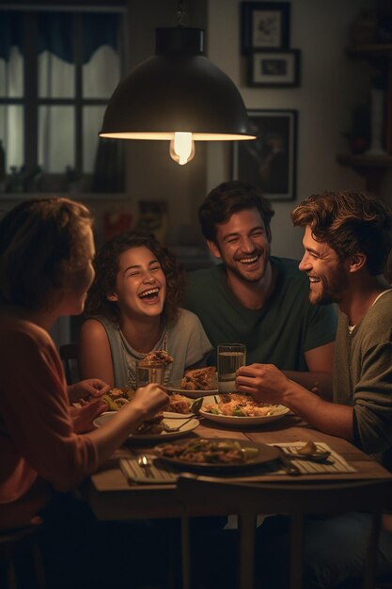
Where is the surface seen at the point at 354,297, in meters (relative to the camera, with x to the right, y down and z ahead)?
(0.40, 0.01, 2.41)

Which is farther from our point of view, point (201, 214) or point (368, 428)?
point (201, 214)

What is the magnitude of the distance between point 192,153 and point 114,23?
3732 millimetres

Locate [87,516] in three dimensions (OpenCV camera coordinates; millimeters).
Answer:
(-260, 532, 2330)

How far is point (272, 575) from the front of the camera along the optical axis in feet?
6.84

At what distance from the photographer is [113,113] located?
90.0 inches

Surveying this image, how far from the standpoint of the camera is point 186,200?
19.6 feet

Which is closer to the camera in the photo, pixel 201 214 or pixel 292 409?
pixel 292 409

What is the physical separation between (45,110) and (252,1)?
6.03 ft

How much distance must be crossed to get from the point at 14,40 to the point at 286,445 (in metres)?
4.47

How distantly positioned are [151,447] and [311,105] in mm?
3090

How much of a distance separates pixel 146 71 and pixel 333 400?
0.98m

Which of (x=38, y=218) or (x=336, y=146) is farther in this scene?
(x=336, y=146)

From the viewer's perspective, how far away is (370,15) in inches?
185

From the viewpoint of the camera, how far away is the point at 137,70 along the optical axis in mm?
2301

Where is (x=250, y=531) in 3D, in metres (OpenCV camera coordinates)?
(0.10, 0.42, 1.74)

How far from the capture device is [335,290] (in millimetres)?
2424

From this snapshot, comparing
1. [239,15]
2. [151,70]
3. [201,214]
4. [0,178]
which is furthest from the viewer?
[0,178]

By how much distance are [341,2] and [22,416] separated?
140 inches

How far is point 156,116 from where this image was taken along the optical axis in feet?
7.22

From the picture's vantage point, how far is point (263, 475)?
1901mm

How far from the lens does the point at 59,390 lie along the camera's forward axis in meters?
1.86

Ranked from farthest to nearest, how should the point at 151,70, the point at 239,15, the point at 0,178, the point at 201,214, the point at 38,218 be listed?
the point at 0,178 > the point at 239,15 > the point at 201,214 > the point at 151,70 > the point at 38,218
